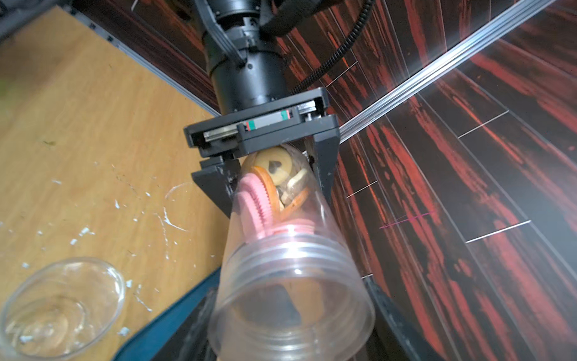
what is distance of the spot at x=77, y=118 to the camera
0.316 m
I want the one farther from the camera, the spot at x=70, y=248 or the spot at x=405, y=150.
the spot at x=405, y=150
How long would a straight line from the spot at x=508, y=69 to the spot at x=443, y=185 be?
0.319 m
From the camera's point of view, is the spot at x=506, y=244 or the spot at x=489, y=100 farther away?
the spot at x=489, y=100
Let me know the depth of the spot at x=443, y=185.
0.524 m
Depth reading at the spot at x=508, y=69?
0.520 m
Using depth, how far is the spot at x=489, y=100 from the spot at x=506, y=244?
0.334 m
